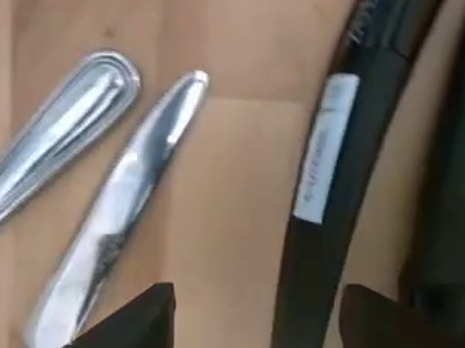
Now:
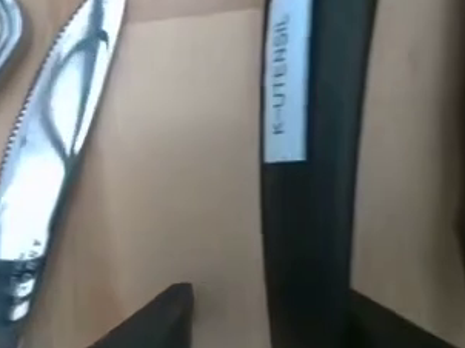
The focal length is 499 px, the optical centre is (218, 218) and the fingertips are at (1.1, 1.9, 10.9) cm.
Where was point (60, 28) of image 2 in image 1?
[159, 96]
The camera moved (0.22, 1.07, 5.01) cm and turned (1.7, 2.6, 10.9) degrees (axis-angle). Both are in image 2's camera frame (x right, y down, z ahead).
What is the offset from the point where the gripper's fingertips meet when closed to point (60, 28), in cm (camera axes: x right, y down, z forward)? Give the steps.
Match in image 1: (159, 96)
Lens distortion: small
Without the rotation = (159, 96) rotated by (-1.7, -2.6, -10.9) degrees = (116, 126)
Parallax in y = 126 − 28 = 98 px
Pixels from centre = 126 − 218 = -92 px
Depth = (focal length × move down − pixels from centre × move ahead) / parallax = (499 × 1.07 − (-92) × 5.01) / 98 = (533.93 − (-460.92)) / 98 = 994.85 / 98 = 10.2 cm
Right of the camera = (x − centre x) × depth / focal length = (60 − 218) × 10.2 / 499 = -3.2 cm
Down from the camera = (y − centre y) × depth / focal length = (28 − 218) × 10.2 / 499 = -3.9 cm
From the fingertips = (right, down, depth) − fingertips = (-3.2, -3.9, 10.2) − (1.1, 1.9, 10.9) = (-4.3, -5.8, -0.7) cm
Would closing now pinch that exact spot? no
